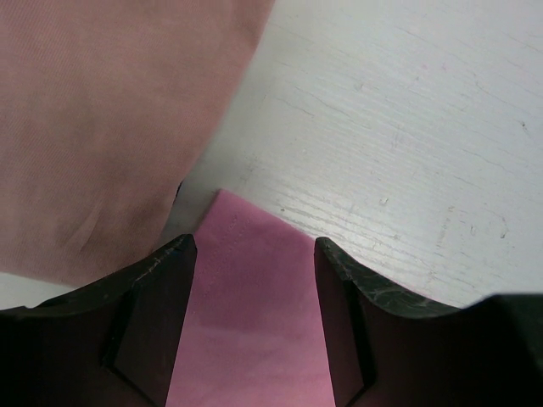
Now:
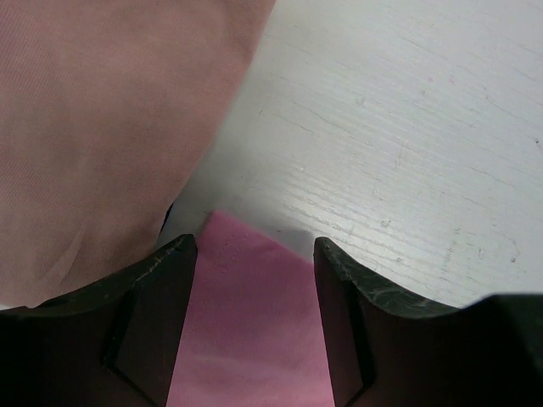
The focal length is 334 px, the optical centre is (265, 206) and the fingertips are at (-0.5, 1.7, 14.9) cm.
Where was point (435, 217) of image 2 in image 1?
[430, 196]
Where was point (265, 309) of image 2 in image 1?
[270, 284]
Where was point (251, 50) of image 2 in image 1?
[257, 35]
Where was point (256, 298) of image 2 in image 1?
[261, 274]
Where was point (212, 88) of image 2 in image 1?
[221, 70]
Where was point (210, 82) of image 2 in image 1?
[219, 65]
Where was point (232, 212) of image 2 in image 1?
[238, 191]
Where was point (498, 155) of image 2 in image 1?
[488, 137]
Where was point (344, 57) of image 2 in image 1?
[343, 45]
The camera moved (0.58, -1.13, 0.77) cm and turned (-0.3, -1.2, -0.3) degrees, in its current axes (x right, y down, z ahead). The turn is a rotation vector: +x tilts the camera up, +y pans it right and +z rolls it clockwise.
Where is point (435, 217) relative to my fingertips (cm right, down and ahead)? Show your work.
In image 1: (430, 196)
Lens distortion: small
With the camera's turn undone = (430, 196) rotated by (0.3, 1.2, 0.3) degrees = (439, 195)
Shift in y = 195 − 217 = -22 px
Pixels from centre = 195 − 206 = -11 px
Depth = (focal length × move down − pixels from centre × move ahead) / shift = (334 × (-1.13) − (-11) × 0.77) / (-22) = (-377.42 − (-8.47)) / (-22) = -368.95 / (-22) = 16.8 cm
Right of the camera ≈ 8.7 cm
Down from the camera ≈ 0.5 cm
From the fingertips = (right, down, depth) − fingertips = (8.7, 0.5, 16.8) − (-0.5, 1.7, 14.9) = (9.2, -1.2, 1.9) cm
Between the fingers? no
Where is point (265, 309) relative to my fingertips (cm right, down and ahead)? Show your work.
In image 1: (270, 284)
Lens distortion: small
With the camera's turn undone = (270, 284) rotated by (0.3, 1.2, 0.3) degrees = (277, 282)
Shift in y = 282 − 309 = -27 px
Pixels from centre = 282 − 206 = 76 px
Depth = (focal length × move down − pixels from centre × move ahead) / shift = (334 × (-1.13) − 76 × 0.77) / (-27) = (-377.42 − 58.52) / (-27) = -435.94 / (-27) = 16.1 cm
Right of the camera = (x − centre x) × depth / focal length = (265 − 265) × 16.1 / 334 = 0.0 cm
Down from the camera = (y − centre y) × depth / focal length = (309 − 206) × 16.1 / 334 = 5.0 cm
From the fingertips = (right, down, depth) − fingertips = (0.0, 5.0, 16.1) − (-0.5, 1.7, 14.9) = (0.5, 3.3, 1.2) cm
Between the fingers? no
